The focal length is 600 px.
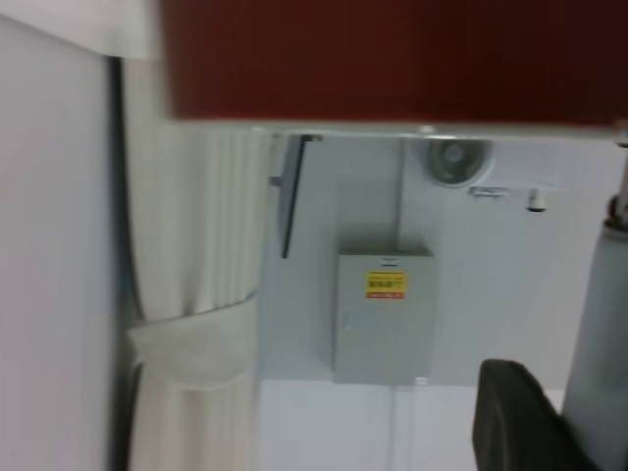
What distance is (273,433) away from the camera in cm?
318.7

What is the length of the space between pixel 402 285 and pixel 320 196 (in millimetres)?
605

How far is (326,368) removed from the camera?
309.7cm

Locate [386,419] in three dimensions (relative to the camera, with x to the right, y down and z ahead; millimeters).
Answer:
(407, 945, 3158)

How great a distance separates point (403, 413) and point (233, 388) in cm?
253.0

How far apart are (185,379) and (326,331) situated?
231.9 cm

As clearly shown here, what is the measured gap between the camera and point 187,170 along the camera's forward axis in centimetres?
72.8

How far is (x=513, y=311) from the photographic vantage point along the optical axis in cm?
302.9

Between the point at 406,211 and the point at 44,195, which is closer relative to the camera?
the point at 44,195

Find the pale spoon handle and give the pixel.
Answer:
(601, 333)

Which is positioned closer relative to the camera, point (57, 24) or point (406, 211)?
point (57, 24)

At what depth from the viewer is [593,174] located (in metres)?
2.860

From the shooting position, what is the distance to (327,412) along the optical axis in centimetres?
315.1

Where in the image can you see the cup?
(392, 59)

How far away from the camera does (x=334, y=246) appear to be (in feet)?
9.712

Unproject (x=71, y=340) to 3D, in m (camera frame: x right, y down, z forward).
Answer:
(-0.252, 0.107, 0.637)

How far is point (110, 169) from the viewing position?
72.8 centimetres

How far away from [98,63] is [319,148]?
7.253ft

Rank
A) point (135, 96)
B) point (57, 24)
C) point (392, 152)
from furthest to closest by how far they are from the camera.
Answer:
point (392, 152), point (135, 96), point (57, 24)
